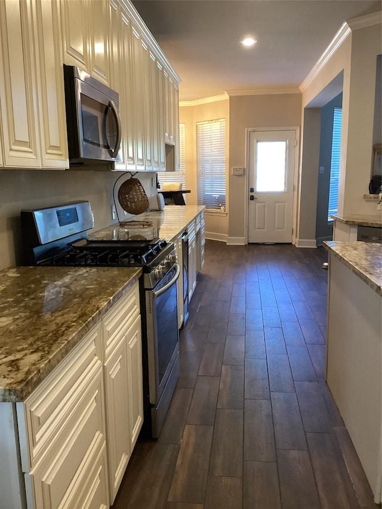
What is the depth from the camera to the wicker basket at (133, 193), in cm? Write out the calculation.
Opposite edges: (133, 177), (133, 215)
Real size across the line of sight: about 32.2 cm
Apparent size = 215 - 177 = 38 px
Focal length: about 390 px
Distance = focal length * real size / apparent size = 390 * 32.2 / 38 = 330.5 cm
